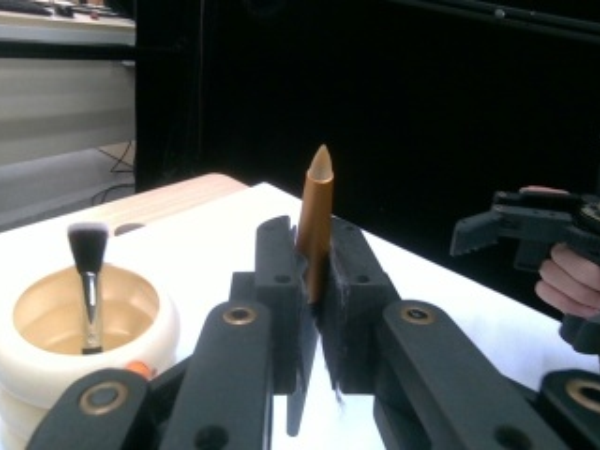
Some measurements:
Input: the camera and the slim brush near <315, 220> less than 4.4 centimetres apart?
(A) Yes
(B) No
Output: (B) No
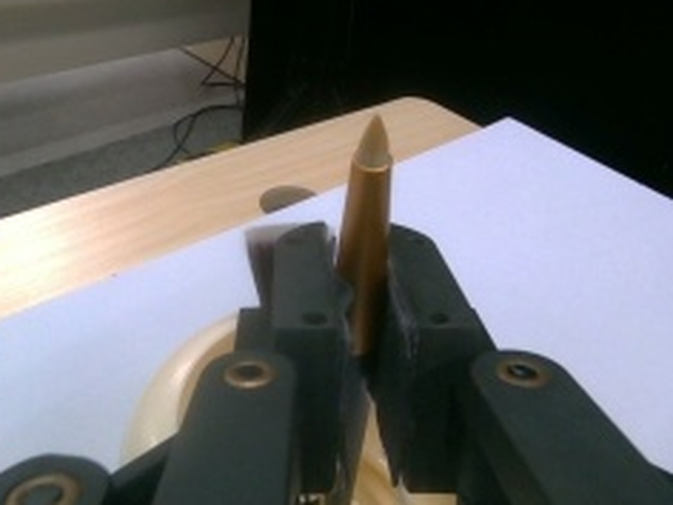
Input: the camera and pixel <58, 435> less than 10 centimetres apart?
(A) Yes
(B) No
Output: (B) No
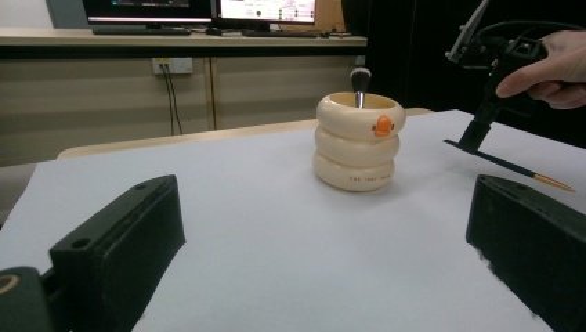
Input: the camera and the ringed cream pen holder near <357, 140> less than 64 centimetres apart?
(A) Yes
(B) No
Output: (A) Yes
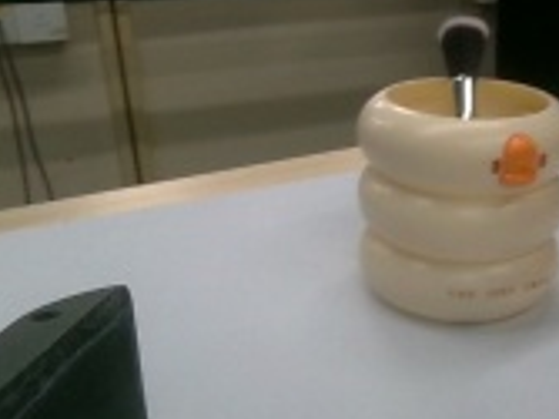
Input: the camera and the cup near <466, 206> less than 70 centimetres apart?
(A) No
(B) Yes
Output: (B) Yes
